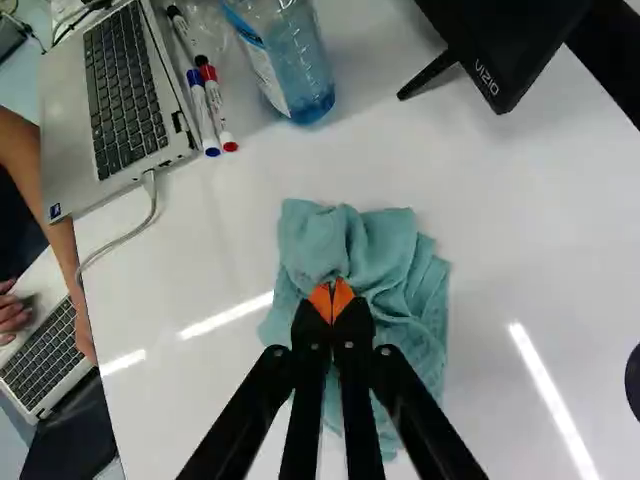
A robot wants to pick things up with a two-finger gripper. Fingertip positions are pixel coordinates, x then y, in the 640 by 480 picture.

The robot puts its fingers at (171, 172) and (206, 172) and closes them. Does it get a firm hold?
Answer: No

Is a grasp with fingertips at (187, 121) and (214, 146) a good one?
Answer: Yes

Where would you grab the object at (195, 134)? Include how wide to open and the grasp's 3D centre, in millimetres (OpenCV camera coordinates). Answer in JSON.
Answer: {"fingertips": [[191, 148], [212, 117]], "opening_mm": 41, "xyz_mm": [-138, -125, 256]}

